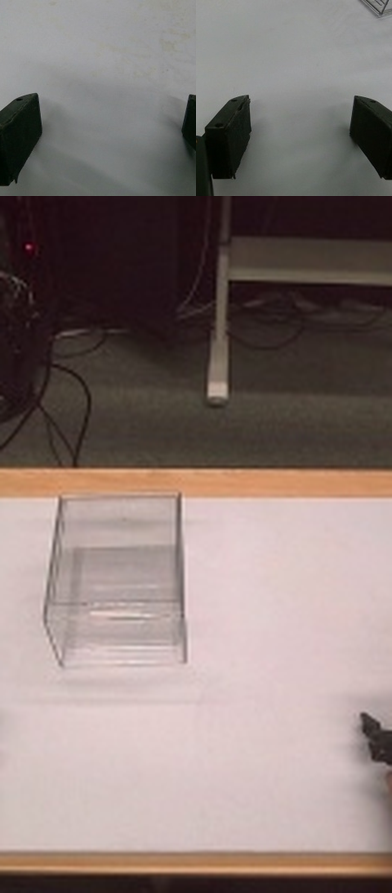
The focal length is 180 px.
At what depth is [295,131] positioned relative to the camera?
0.11 metres

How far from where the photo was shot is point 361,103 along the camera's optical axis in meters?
0.09

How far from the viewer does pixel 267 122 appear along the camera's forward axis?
11.4 cm

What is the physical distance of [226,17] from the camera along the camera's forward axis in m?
0.17

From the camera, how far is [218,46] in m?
0.15

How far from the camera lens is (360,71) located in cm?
13.7

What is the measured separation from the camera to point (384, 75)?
136 millimetres

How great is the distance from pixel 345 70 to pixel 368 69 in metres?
0.02

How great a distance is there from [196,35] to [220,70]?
0.05 meters

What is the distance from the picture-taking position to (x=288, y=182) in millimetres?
97

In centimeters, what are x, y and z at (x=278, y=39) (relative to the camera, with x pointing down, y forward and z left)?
(-5.0, 15.3, 1.3)

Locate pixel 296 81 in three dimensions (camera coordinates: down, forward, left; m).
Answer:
(-0.012, 0.131, -0.002)

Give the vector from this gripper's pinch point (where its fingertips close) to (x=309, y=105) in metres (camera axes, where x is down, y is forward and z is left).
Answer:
(-0.003, 0.008, -0.007)

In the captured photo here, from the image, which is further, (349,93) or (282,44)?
(282,44)

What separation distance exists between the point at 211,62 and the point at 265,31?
5.5 centimetres

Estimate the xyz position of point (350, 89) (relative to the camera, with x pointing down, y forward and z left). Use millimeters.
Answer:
(-6, 129, -40)

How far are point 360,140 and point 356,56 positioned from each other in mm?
81

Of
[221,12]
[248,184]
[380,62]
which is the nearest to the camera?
[248,184]

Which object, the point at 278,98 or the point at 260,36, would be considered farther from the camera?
the point at 260,36

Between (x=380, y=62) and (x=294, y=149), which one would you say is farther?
(x=380, y=62)

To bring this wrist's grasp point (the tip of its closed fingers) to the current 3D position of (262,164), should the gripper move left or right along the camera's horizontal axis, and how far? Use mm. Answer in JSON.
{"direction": "left", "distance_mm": 21}

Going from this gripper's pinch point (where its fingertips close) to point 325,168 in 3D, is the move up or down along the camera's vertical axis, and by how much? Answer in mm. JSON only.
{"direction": "down", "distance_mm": 33}

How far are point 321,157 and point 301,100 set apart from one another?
0.04 meters

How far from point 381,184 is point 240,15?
6.90 inches

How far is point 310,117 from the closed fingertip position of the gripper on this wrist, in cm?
1.0

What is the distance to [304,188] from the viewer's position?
96mm

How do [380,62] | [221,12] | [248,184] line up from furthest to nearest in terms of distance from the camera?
[221,12], [380,62], [248,184]
